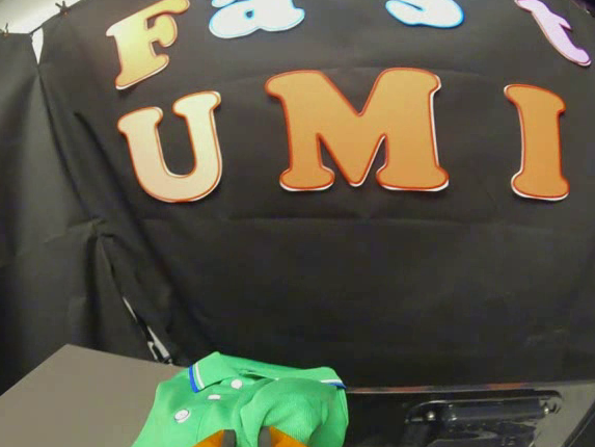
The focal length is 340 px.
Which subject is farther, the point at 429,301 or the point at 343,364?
the point at 343,364

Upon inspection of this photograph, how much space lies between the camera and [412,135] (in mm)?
728

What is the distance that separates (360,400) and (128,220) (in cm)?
93.2

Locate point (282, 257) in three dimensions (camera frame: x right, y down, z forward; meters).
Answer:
(-0.038, 0.101, 0.892)

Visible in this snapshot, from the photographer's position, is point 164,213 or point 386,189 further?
point 164,213

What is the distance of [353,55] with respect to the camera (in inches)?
27.82

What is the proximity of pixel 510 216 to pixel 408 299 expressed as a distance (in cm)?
36.3

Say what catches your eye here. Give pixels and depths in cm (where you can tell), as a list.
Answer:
- grey board [41, 445]: 20.1 cm
- green polo shirt [238, 398]

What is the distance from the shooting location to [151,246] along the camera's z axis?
39.98 inches

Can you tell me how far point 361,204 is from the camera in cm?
80.3

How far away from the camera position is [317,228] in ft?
2.777

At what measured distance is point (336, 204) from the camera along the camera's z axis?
0.817 meters

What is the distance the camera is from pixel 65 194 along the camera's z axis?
0.889 m

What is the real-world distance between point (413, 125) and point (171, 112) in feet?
1.980

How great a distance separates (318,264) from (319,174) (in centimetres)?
26.4

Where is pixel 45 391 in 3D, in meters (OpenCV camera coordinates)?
(-0.317, 0.226, 0.290)

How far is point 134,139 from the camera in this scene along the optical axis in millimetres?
887
